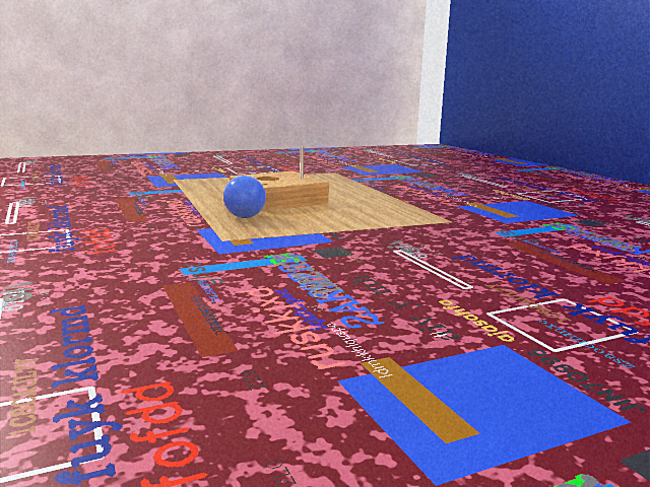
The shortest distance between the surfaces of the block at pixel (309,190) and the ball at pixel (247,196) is 9 mm.
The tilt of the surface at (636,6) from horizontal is 90°.
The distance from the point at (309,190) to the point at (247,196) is 92 mm.
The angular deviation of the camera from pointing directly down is 74°.
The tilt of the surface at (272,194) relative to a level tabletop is 90°.
